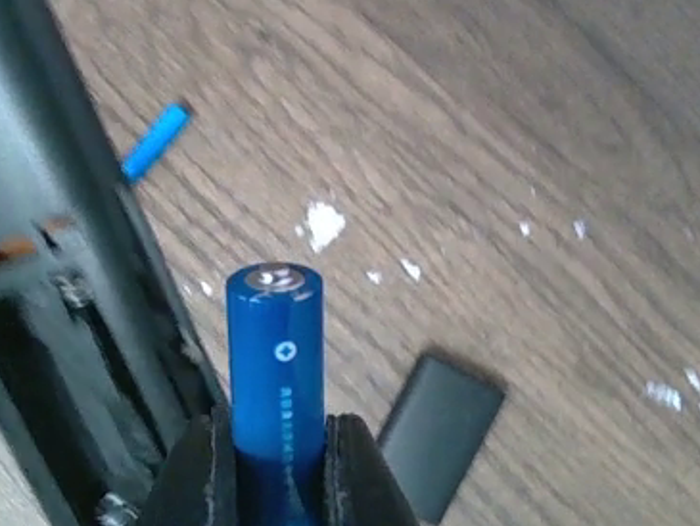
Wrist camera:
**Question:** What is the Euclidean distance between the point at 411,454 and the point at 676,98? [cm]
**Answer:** 19.4 cm.

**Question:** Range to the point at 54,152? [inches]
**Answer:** 4.1 in.

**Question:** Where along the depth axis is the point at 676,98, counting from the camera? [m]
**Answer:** 0.336 m.

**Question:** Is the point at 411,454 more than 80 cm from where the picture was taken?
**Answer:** No.

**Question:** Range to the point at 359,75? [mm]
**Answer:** 337 mm.

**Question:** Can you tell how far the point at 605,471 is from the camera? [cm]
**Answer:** 32.8 cm.

